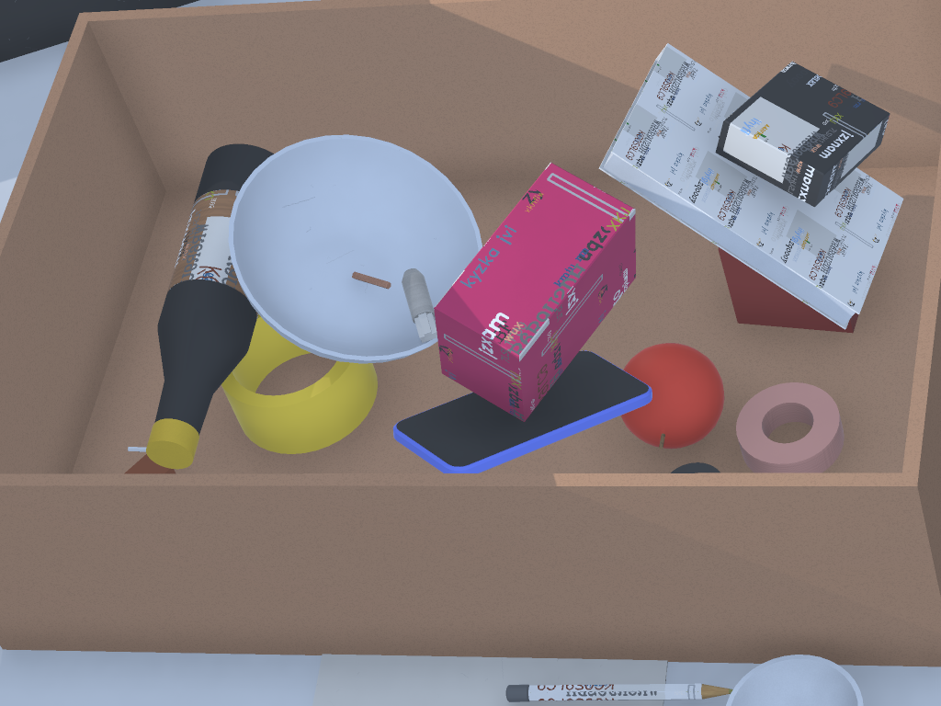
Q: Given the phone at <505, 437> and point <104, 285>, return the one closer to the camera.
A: the phone at <505, 437>
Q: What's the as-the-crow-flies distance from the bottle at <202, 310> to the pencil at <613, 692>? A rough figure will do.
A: 0.4 meters
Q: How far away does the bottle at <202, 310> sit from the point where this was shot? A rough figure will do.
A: 1.9 meters
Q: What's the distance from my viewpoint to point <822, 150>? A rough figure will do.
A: 1.8 meters
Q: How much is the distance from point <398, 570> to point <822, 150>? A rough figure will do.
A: 0.4 meters
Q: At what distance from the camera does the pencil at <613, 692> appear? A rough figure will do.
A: 1.7 meters
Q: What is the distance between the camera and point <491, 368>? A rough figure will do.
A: 1.7 meters
